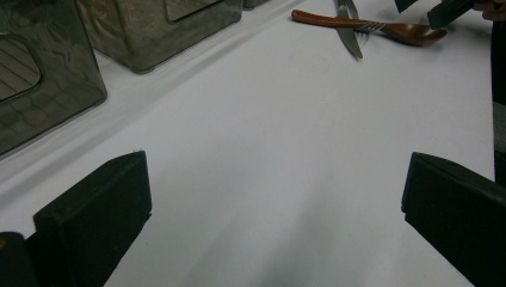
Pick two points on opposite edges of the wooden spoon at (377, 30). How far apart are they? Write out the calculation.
Actual size ≈ 16.8 cm
Endpoints: (296, 21), (441, 37)
Size in the image = √((441 - 296)² + (37 - 21)²) = 146 px
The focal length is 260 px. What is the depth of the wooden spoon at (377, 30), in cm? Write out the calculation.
Distance = focal length × actual size / size in the image = 260 × 16.8 / 146 = 29.9 cm
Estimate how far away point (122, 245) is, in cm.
7.2
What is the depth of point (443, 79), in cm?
26.4
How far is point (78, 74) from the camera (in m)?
0.16
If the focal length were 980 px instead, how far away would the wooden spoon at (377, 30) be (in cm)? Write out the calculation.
Distance = focal length × actual size / size in the image = 980 × 16.8 / 146 = 112.8 cm
